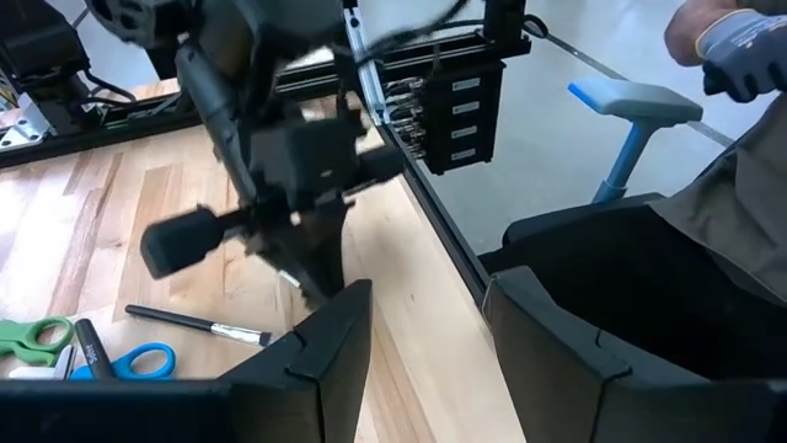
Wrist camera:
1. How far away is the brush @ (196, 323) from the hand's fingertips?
The gap is 0.256 m.
